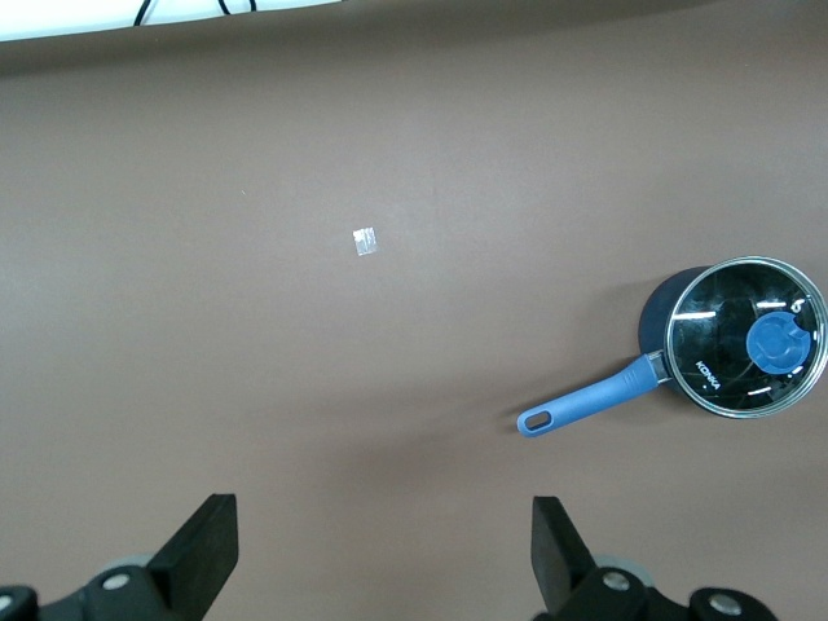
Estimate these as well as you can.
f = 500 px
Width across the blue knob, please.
0.054 metres
